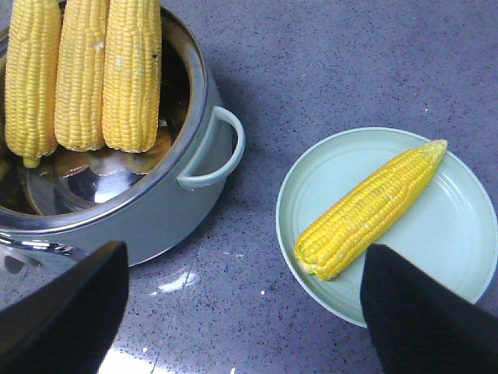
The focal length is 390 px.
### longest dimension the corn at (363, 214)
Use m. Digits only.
0.18

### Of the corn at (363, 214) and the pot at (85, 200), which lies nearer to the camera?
corn

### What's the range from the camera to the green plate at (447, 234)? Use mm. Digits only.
368

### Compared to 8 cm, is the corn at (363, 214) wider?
No.

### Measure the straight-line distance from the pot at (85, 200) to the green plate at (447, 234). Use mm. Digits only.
356

